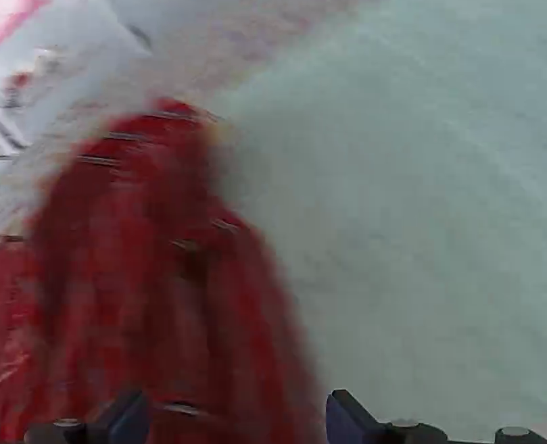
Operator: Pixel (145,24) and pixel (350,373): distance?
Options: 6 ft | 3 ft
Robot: 6 ft
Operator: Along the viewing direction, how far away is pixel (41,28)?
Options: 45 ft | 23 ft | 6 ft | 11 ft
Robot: 6 ft
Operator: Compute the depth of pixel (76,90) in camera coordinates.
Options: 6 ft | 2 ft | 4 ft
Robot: 6 ft
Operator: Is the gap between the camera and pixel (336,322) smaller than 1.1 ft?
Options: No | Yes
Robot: Yes
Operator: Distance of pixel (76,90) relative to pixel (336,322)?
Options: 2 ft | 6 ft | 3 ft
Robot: 6 ft
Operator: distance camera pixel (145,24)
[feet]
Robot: 6 ft
